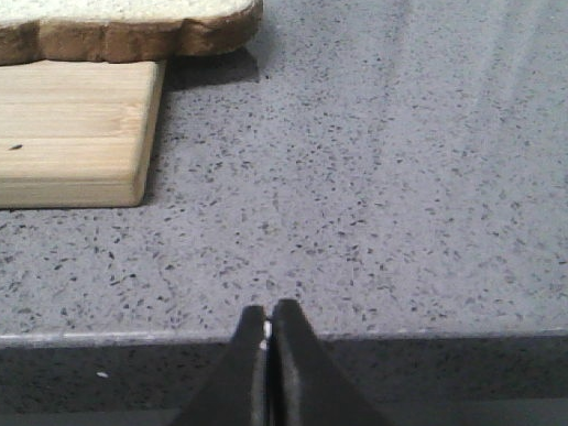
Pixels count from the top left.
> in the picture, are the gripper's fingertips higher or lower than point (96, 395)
Higher.
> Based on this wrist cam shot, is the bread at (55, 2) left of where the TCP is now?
Yes.
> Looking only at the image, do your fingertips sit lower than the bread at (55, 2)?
Yes.
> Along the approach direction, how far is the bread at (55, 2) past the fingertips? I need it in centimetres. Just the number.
15.3
